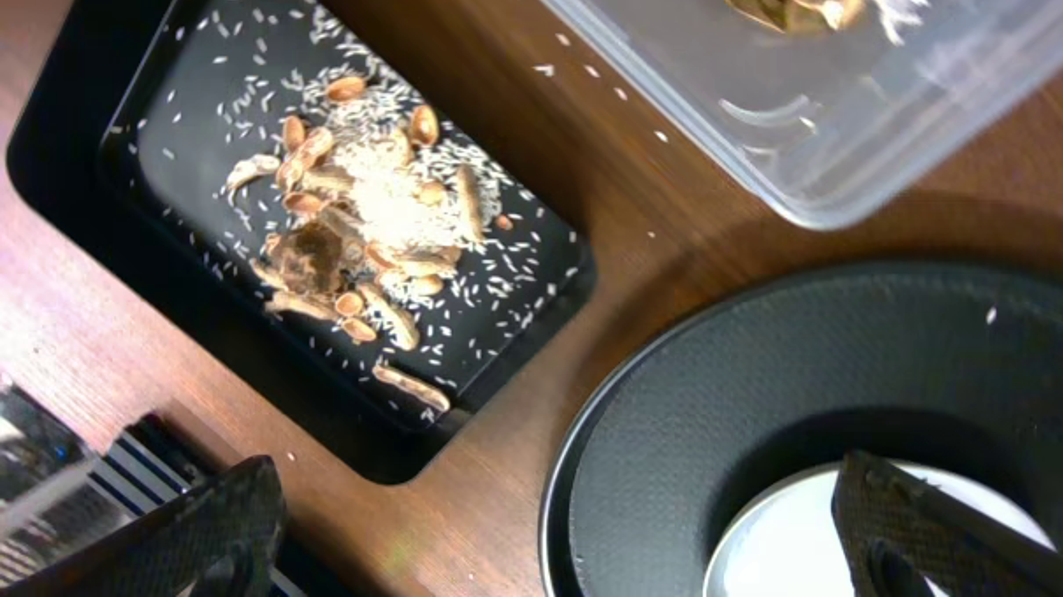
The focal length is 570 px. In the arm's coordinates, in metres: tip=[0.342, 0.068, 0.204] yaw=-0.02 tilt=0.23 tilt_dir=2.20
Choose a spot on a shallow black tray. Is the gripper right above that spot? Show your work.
Shallow black tray: at (127, 199)
Spot straight below the gripper: (620, 236)
Error right in the image ≈ -0.288 m
Error up in the image ≈ 0.012 m
Image right, in the arm's axes = (cos(yaw), sin(yaw)) = (cos(-0.02), sin(-0.02)) = (1.000, -0.020)
Image up, in the arm's axes = (-sin(yaw), cos(yaw)) = (0.020, 1.000)
Move = error right × image right + error up × image up = -0.288 × (1.000, -0.020) + 0.012 × (0.020, 1.000) = (-0.288, 0.018) m
Goal = tip + move = (0.342, 0.068) + (-0.288, 0.018) = (0.054, 0.086) m
Length of the move = √((-0.288)² + 0.018²) = 0.289 m
Lined up (within 0.02 m)? 0.289 ≥ 0.02, so no
